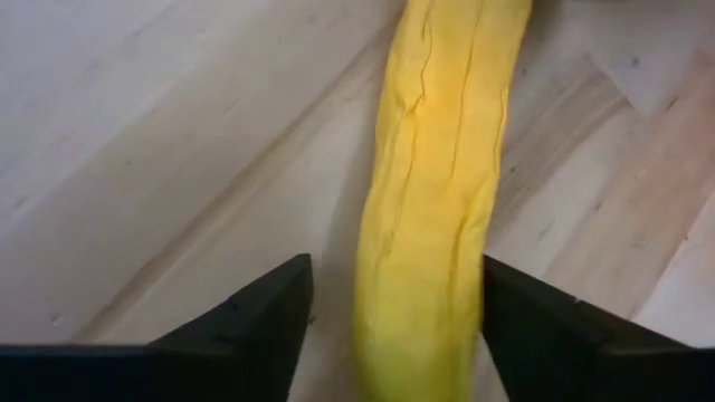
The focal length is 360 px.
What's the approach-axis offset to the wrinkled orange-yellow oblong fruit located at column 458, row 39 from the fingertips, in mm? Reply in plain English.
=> Along the gripper's pointing direction, the wrinkled orange-yellow oblong fruit located at column 458, row 39 lies ahead of the fingertips by 14 millimeters.
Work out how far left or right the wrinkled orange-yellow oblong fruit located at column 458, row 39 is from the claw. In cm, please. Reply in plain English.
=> For the fingers to line up with the wrinkled orange-yellow oblong fruit located at column 458, row 39, the hand should shift 1.7 centimeters to the right.
